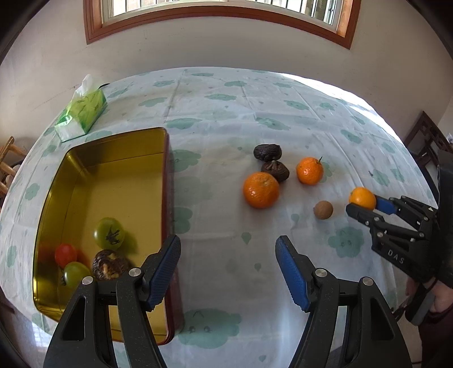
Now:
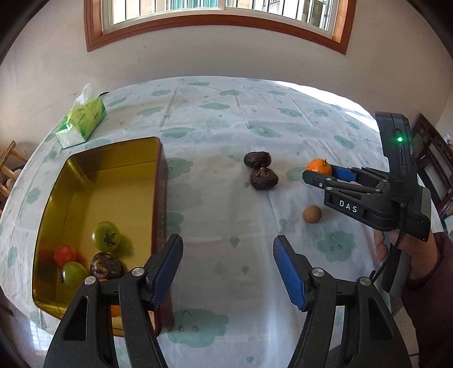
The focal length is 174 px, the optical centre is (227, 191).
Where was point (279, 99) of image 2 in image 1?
[285, 91]
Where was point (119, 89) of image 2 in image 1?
[120, 81]
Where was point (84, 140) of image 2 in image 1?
[84, 132]
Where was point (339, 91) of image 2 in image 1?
[343, 85]
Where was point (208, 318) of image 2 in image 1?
[220, 318]
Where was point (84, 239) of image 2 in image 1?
[86, 236]
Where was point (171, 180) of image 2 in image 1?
[178, 172]
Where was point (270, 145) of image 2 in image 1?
[279, 138]
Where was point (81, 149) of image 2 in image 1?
[81, 142]
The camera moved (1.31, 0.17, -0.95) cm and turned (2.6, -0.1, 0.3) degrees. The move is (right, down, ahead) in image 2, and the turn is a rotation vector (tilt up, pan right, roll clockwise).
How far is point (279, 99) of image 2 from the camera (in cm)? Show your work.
Match in image 1: (285, 91)
Lens distortion: too large to triangulate
Depth ≈ 43.6 cm
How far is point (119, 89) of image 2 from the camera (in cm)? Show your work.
Match in image 1: (120, 81)
Lens distortion: too large to triangulate
Depth ≈ 47.2 cm
